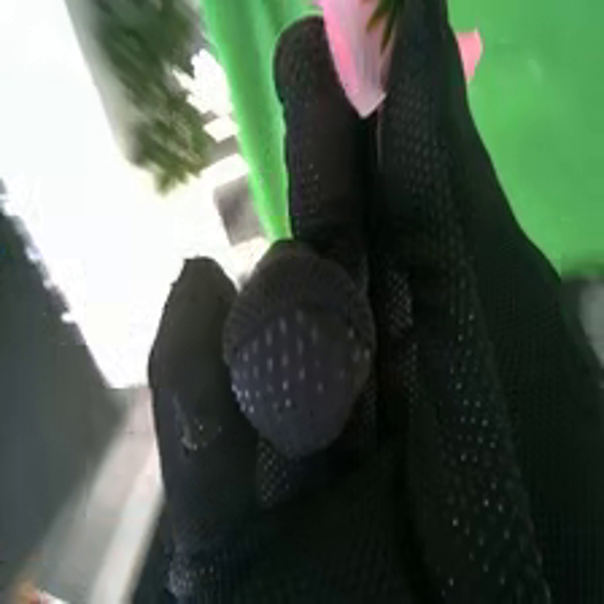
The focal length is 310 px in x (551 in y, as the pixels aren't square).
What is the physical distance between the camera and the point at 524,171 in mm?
969

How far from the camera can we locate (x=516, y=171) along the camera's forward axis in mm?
971

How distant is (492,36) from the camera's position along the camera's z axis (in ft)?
2.814

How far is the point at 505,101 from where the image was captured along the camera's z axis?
909 mm

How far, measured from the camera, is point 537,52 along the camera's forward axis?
2.838ft

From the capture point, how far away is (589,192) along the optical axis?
0.975 m

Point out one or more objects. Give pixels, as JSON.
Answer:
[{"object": "pink flower", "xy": [354, 60]}]

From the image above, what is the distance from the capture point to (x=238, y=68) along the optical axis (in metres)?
1.124

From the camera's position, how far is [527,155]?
0.952 m
